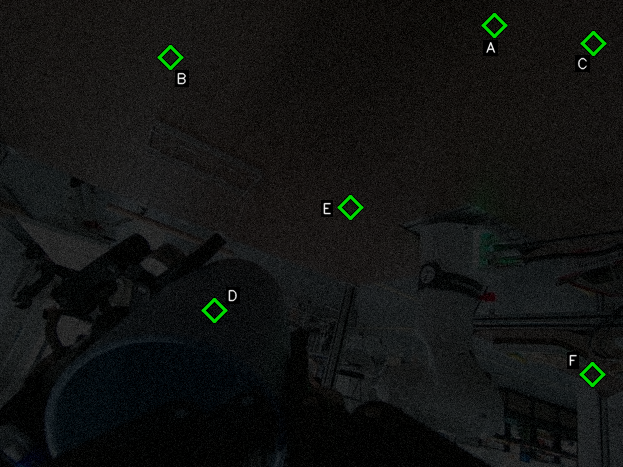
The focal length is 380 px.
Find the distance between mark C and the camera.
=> Maybe 0.367 m.
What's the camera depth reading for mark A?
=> The depth is 0.375 m.
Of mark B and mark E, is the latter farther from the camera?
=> Yes
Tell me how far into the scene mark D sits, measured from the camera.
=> It's roughly 0.130 m from the lens.
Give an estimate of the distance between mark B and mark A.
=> Looks like 0.420 m.
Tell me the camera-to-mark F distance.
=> Roughly 1.521 m.
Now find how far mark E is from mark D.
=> Around 0.714 m, point to point.
